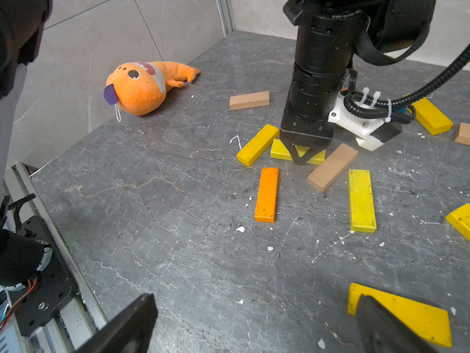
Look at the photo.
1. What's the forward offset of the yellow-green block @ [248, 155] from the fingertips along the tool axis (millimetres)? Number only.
288
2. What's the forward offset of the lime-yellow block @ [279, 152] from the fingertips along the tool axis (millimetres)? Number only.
272
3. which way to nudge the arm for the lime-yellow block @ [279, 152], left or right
right
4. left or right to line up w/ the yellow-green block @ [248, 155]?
left
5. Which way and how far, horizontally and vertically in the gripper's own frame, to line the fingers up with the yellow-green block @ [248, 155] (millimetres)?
left: 22, then down: 31
